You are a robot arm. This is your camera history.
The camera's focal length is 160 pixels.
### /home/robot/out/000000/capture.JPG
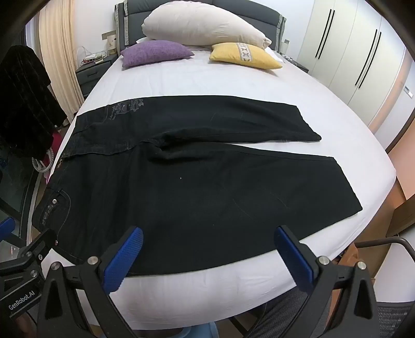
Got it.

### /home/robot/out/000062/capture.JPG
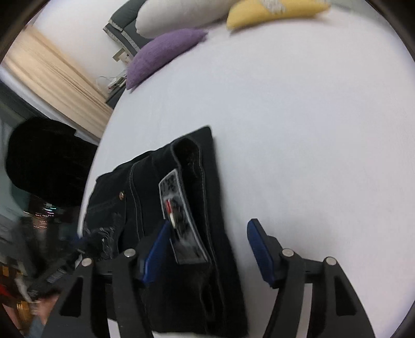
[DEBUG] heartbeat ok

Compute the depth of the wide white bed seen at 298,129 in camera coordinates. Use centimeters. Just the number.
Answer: 16.3
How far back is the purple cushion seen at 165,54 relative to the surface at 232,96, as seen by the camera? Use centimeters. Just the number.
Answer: 31.0
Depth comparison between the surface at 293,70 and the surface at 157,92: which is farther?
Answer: surface at 157,92
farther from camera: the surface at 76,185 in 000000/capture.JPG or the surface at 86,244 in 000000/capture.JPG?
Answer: surface at 76,185 in 000000/capture.JPG
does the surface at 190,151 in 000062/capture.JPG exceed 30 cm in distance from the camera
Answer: no
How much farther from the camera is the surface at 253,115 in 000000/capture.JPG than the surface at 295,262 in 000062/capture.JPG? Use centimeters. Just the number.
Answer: 33.3
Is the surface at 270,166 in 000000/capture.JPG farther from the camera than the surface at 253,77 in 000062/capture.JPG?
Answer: yes
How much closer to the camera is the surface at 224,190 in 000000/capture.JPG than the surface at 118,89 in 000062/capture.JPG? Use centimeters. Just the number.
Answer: 108.0
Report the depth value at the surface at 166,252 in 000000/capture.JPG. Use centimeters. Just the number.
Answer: 19.3
